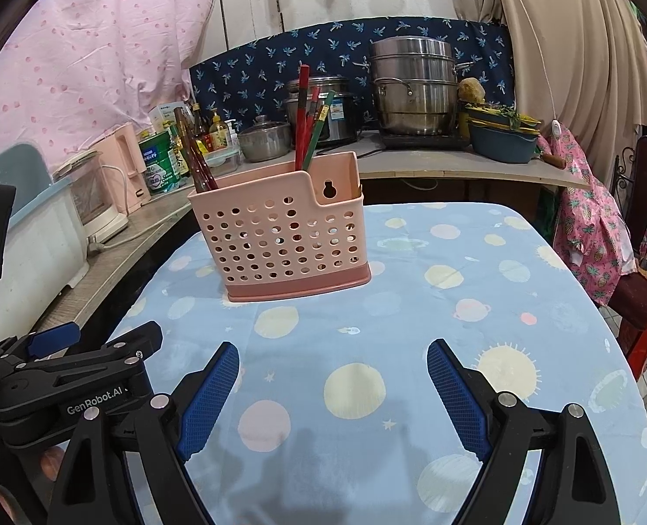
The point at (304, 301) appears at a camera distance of 312 mm.
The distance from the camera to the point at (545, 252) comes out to 305 mm.
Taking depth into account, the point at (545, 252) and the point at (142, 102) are 1326 mm apart.
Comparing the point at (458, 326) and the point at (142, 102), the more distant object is the point at (142, 102).
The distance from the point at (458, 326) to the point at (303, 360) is 157 mm.
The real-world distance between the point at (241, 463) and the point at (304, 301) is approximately 192 mm.
